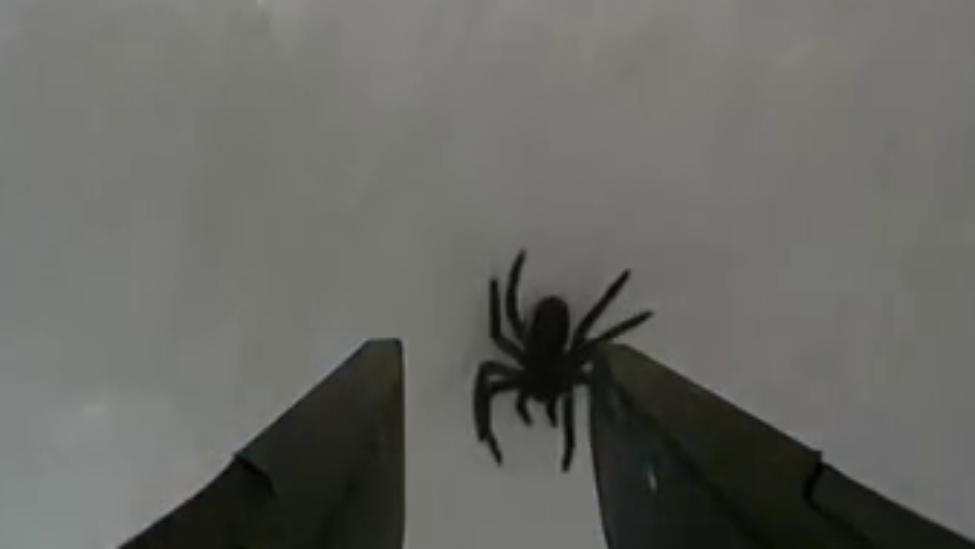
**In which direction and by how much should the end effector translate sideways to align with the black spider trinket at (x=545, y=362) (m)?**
right: 0.011 m

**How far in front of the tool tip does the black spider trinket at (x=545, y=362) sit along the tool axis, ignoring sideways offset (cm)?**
3.8 cm

